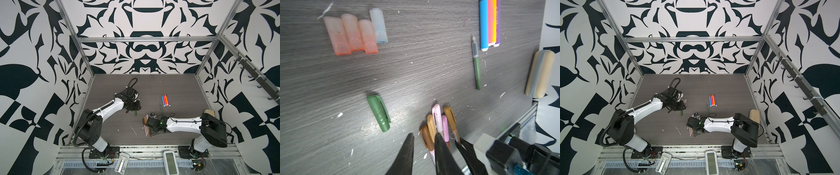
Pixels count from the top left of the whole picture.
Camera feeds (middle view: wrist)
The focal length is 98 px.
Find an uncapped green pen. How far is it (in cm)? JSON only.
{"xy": [477, 68], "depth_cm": 23.3}
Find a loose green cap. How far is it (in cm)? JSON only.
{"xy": [378, 112], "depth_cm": 13.9}
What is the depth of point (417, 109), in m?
0.184
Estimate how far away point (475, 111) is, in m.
0.272
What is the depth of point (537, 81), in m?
0.378
